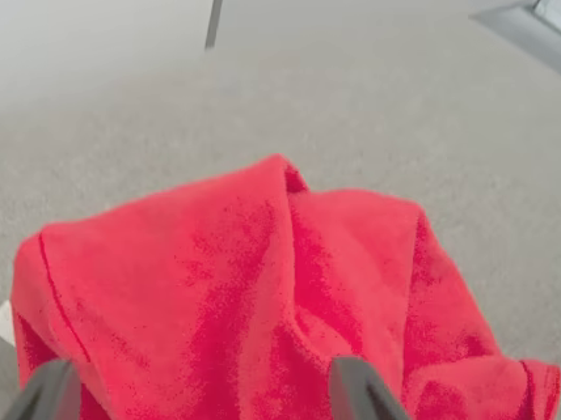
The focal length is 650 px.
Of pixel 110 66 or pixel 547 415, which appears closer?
pixel 547 415

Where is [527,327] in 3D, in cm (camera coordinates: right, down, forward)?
(13.1, 6.3, 35.2)

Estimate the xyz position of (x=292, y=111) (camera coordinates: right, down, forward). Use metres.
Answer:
(0.008, -0.063, 0.425)

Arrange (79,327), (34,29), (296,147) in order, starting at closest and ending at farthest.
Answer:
(79,327), (296,147), (34,29)

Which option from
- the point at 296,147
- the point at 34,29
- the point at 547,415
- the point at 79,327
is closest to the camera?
the point at 79,327

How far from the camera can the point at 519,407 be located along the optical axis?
230mm

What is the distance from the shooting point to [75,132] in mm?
370

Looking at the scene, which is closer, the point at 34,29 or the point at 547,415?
the point at 547,415

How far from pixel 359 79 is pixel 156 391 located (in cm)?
35.3

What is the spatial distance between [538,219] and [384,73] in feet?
0.49

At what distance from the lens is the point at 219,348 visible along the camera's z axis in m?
0.16

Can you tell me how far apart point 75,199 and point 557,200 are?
0.999ft

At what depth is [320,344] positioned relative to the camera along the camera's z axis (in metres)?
0.16

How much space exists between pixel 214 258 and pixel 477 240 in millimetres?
256

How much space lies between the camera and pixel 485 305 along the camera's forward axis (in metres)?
0.35

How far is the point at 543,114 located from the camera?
50.5 centimetres

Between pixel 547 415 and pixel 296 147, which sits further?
pixel 296 147

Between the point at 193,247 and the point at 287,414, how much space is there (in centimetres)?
4.9

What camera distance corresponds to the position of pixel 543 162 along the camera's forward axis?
461 mm

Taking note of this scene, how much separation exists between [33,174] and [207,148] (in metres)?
0.10

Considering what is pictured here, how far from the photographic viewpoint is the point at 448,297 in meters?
0.23

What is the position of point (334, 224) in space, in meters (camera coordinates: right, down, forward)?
(0.015, 0.004, 0.183)

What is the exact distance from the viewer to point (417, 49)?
520mm
